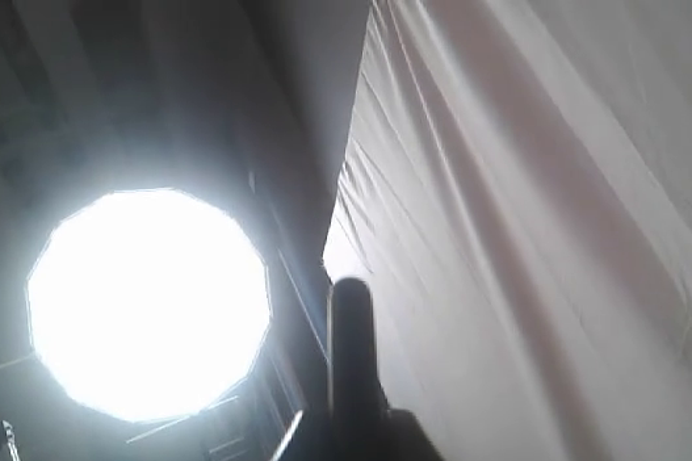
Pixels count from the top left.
Input: Is the bright round lamp too wide for the jaws at an opening of 2000 millimetres? (Y/N)
Output: N
Input: Would moving the bright round lamp left or right bring it to the horizontal centre of the image?
Output: right
